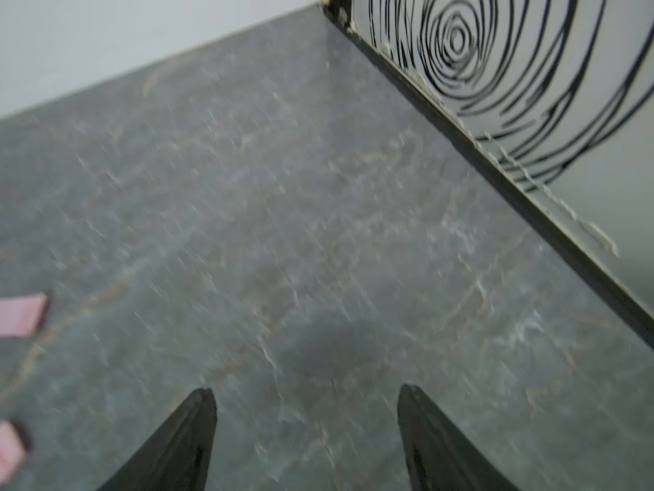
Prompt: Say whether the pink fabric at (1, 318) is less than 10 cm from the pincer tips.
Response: no

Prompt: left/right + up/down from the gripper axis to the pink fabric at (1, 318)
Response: left 21.6 cm, then down 4.6 cm

